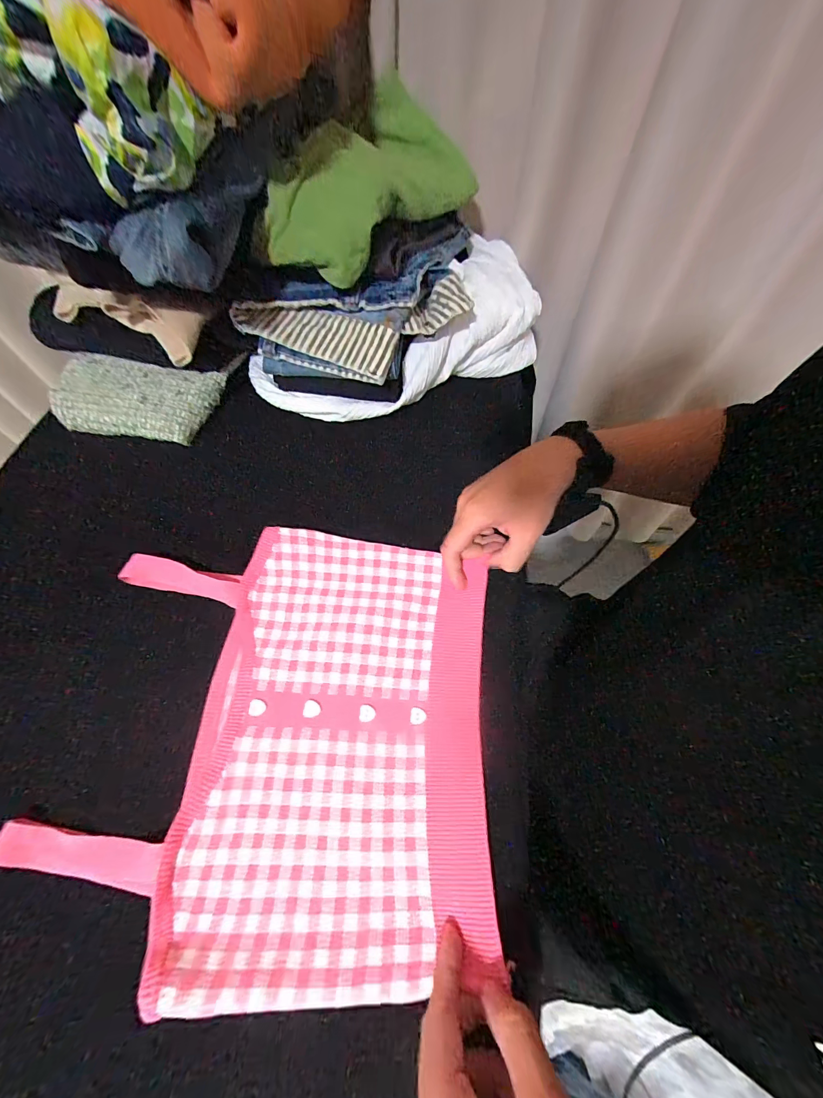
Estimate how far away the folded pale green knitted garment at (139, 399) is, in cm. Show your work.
Endpoints: (51, 388), (214, 410)
True span ≈ 19.5 cm
Span in pixels = √((214 − 51)² + (410 − 388)²) = 164 px
Focal length ≈ 390 px
Distance from the camera = focal length × true span ÷ span in pixels = 390 × 19.5 ÷ 164 = 46.4 cm
